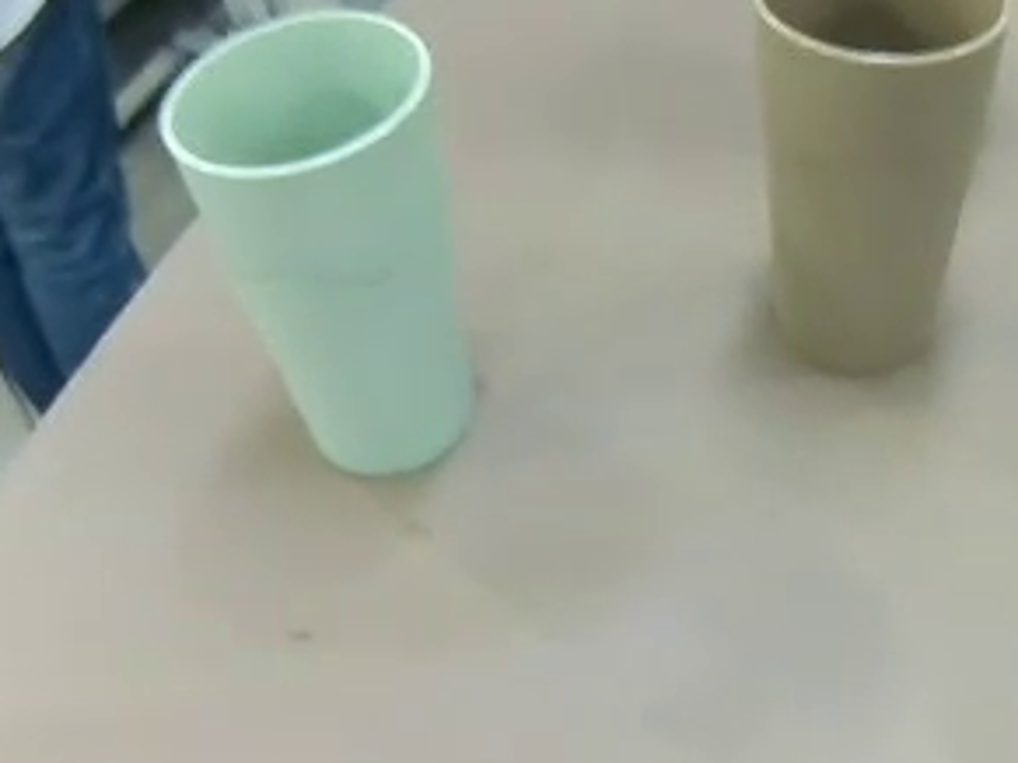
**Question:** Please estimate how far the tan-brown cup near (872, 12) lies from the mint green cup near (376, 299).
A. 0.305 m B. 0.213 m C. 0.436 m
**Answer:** B. 0.213 m

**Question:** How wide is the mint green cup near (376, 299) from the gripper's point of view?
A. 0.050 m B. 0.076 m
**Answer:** B. 0.076 m

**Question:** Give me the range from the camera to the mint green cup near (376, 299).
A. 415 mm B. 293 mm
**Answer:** A. 415 mm

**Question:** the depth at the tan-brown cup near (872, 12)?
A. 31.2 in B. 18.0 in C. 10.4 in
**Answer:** B. 18.0 in

